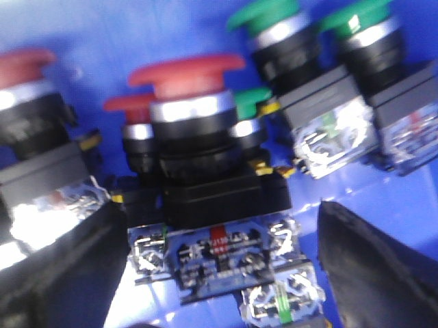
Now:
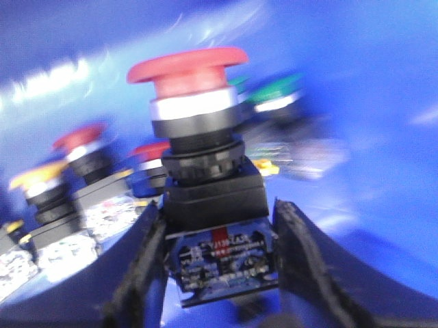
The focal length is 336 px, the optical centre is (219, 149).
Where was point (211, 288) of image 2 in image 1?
moved
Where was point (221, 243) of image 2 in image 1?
moved
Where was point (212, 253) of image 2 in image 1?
moved
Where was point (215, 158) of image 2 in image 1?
moved
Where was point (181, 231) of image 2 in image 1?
moved
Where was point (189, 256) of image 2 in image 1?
moved
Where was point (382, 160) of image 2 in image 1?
out of view
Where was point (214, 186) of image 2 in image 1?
moved
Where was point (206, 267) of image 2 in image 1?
moved
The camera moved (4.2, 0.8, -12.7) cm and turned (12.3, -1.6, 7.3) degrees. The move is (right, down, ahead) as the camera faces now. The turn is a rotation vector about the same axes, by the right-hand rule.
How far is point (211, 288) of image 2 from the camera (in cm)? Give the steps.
In image 1: it moved, so can't triangulate
Estimated depth ~ 10.9 cm
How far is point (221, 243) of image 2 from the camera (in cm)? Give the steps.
In image 1: it moved, so can't triangulate
Estimated depth ~ 10.7 cm
